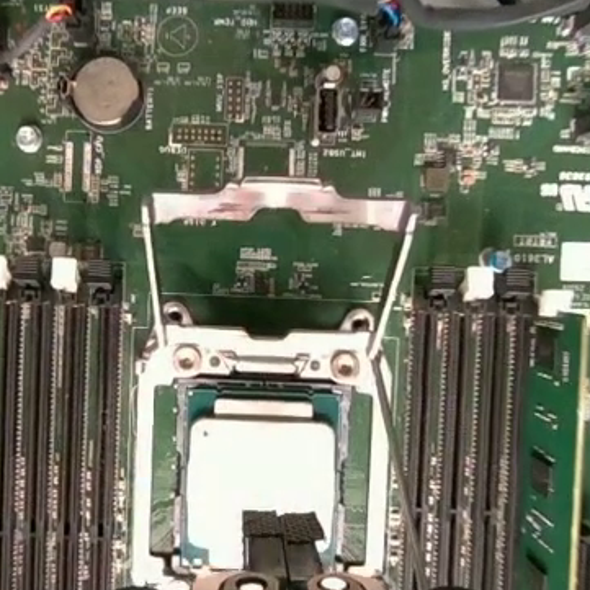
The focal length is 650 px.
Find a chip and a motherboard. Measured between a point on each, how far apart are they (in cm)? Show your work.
Chip: pixel (517, 75), depth ≈ 19.3 cm
Motherboard: pixel (295, 164), depth ≈ 19.5 cm
Offset in the image plane ≈ 7.2 cm
Depth offset = 19.5 - 19.3 = 0.2 cm
Straight-line distance = √(offset in the image plane² + depth offset²) = √(7.2² + 0.2²) = 7.2 cm
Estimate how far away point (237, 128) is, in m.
0.20
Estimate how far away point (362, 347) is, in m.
0.19
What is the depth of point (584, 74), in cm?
19.3
